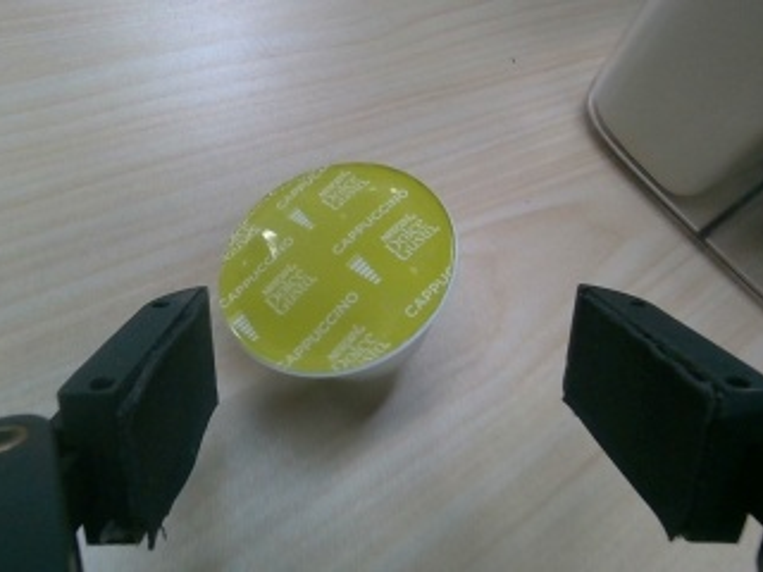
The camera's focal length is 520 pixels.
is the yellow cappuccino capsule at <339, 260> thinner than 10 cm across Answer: yep
